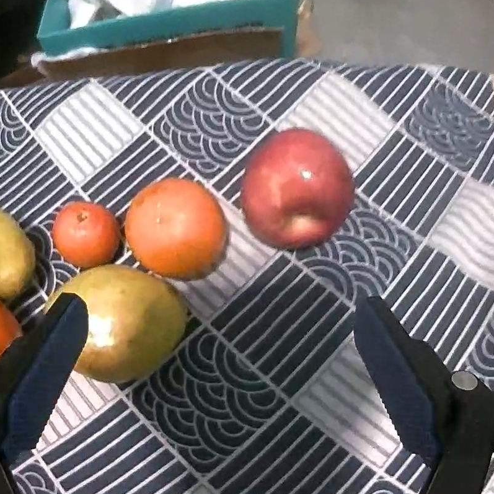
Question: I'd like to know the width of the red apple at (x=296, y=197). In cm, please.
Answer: 6.5 cm

